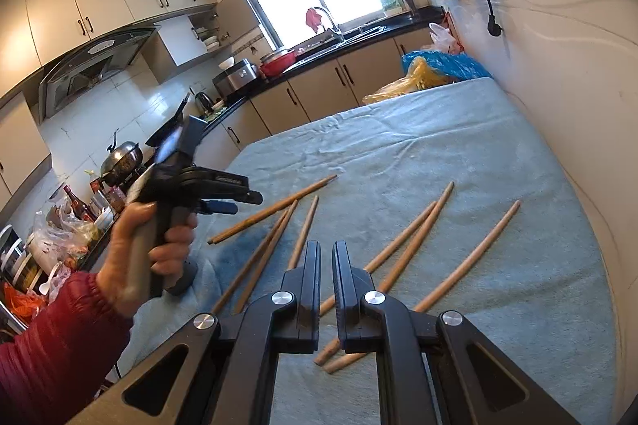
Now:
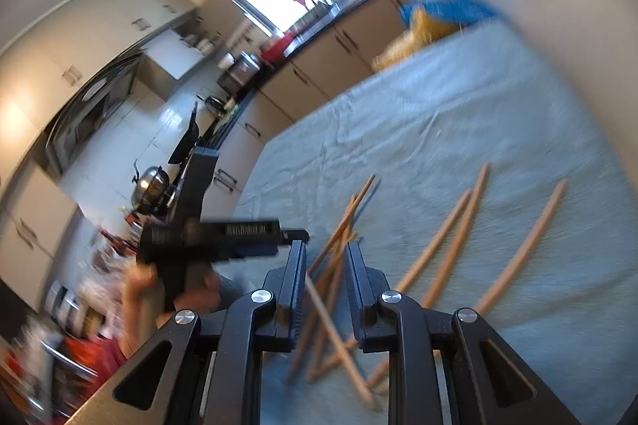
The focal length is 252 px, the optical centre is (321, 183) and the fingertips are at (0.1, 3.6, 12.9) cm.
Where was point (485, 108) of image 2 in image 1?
[459, 142]
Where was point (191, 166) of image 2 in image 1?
[189, 126]
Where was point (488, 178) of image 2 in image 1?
[451, 193]
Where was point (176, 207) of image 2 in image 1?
[177, 154]
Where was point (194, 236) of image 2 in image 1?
[191, 176]
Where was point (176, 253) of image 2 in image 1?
[171, 193]
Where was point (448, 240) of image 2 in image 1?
[410, 239]
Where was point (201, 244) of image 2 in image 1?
[194, 183]
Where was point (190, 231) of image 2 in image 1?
[188, 172]
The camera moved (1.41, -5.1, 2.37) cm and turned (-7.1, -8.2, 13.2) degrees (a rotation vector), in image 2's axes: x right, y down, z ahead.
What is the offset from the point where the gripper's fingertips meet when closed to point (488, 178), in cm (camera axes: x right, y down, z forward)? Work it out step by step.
Match in image 1: (451, 193)
Lens distortion: noticeable, but triangulation still works here
Without the rotation = (451, 193) rotated by (7.1, 8.2, -13.2) degrees = (497, 124)
Parallax in y = 124 - 178 = -54 px
Pixels from centre = 124 - 183 = -59 px
Depth = (focal length * move down - pixels from centre * move ahead) / parallax = (252 * (-5.1) - (-59) * 2.37) / (-54) = (-1285.2 - (-139.83)) / (-54) = -1145.37 / (-54) = 21.2 cm
Right of the camera ≈ 16.7 cm
Down from the camera ≈ -0.5 cm
Offset = (right, down, depth) - fingertips = (16.7, -0.5, 21.2) - (0.1, 3.6, 12.9) = (16.6, -4.1, 8.3) cm
If I closed now, would that point be between the fingertips? no
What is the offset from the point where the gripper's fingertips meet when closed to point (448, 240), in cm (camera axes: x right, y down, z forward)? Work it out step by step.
Match in image 1: (410, 239)
Lens distortion: too large to triangulate
Estimated depth ≈ 20.4 cm
Right of the camera ≈ 11.5 cm
Down from the camera ≈ 5.2 cm
Offset = (right, down, depth) - fingertips = (11.5, 5.2, 20.4) - (0.1, 3.6, 12.9) = (11.4, 1.6, 7.5) cm
If I closed now, would that point be between the fingertips? no
